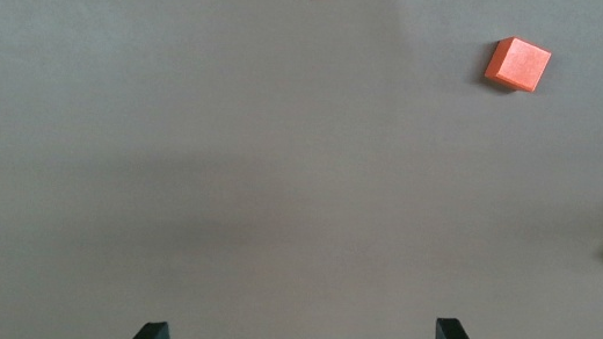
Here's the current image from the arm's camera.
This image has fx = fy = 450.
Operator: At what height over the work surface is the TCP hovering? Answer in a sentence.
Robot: I'd estimate 42.5 centimetres.
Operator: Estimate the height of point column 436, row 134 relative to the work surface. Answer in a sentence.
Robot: It's 0.0 centimetres up.
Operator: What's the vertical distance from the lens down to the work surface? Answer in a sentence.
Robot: The camera is at 57.5 centimetres.
